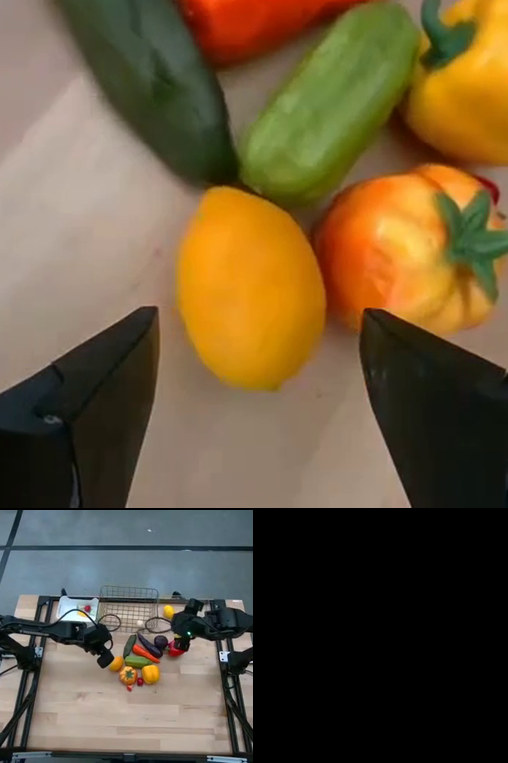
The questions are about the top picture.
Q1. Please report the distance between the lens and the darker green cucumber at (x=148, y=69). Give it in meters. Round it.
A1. Its depth is about 0.20 meters.

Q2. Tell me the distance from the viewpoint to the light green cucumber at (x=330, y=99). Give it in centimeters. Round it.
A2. About 20 centimeters.

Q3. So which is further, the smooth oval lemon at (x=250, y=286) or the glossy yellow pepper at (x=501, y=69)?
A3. The glossy yellow pepper, I'd say.

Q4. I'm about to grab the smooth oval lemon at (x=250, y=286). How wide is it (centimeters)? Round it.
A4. About 6 centimeters across.

